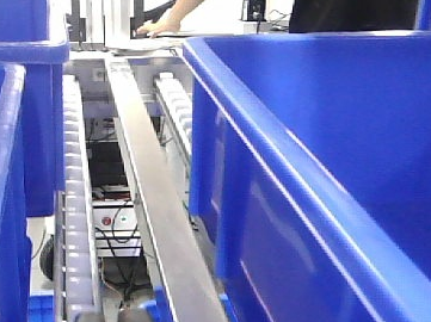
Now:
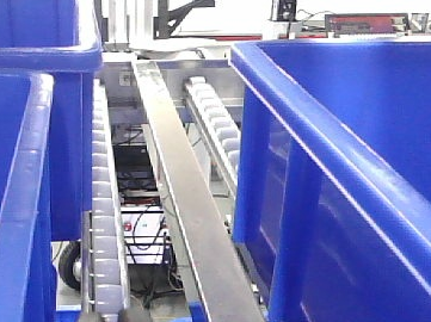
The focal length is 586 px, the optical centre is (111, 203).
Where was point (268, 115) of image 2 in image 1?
[212, 104]
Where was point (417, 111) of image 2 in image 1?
[348, 98]
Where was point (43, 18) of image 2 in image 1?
[19, 17]
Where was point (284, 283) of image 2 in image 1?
[227, 244]
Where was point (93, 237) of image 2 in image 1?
[65, 216]
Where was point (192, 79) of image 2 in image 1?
[161, 74]
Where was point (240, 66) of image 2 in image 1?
[190, 58]
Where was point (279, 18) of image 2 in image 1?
[250, 18]
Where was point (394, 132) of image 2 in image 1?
[329, 118]
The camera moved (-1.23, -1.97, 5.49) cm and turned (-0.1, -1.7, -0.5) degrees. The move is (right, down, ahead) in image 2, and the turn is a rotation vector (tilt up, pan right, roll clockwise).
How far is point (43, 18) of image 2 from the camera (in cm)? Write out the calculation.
In image 1: (19, 17)
Lens distortion: small
Corrected for the turn = (19, 17) rotated by (0.1, 1.7, 0.5) degrees = (38, 16)
Shift in x = 38 − 43 = -5 px, too small to triangulate
Depth by eye ≈ 85.5 cm
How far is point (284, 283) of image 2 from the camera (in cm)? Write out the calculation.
In image 1: (227, 244)
Lens distortion: small
Corrected for the turn = (227, 244) rotated by (0.1, 1.7, 0.5) degrees = (245, 244)
Shift in x = 245 − 284 = -39 px
Pixels from centre = 245 − 111 = 134 px
Depth = (focal length × move right − pixels from centre × move ahead) / shift = (586 × (-1.23) − 134 × 5.49) / (-39) = (-720.78 − 735.66) / (-39) = -1456.44 / (-39) = 37.3 cm
